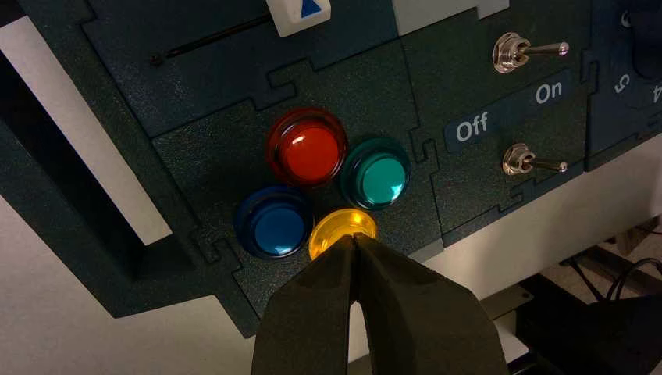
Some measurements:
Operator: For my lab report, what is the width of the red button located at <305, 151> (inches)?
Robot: 1.2 in
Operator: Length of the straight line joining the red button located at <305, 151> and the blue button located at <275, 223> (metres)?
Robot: 0.031 m
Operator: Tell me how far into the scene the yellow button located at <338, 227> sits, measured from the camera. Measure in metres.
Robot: 0.144 m
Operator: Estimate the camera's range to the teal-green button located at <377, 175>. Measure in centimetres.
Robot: 13.7 cm
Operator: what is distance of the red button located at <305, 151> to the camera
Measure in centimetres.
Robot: 12.3 cm
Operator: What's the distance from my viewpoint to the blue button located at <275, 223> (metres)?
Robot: 0.130 m
